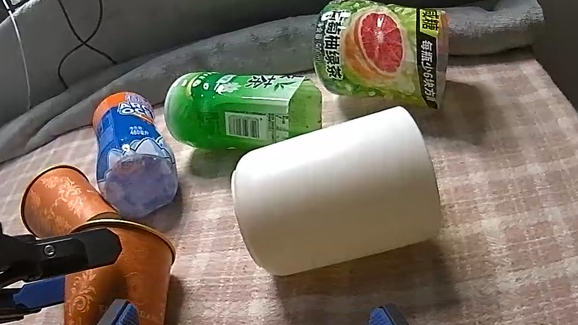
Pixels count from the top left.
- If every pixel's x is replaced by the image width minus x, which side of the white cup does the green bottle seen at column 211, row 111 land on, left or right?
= right
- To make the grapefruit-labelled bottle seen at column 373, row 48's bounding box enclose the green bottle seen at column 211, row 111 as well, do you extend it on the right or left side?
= left
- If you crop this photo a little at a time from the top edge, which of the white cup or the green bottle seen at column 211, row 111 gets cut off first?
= the green bottle
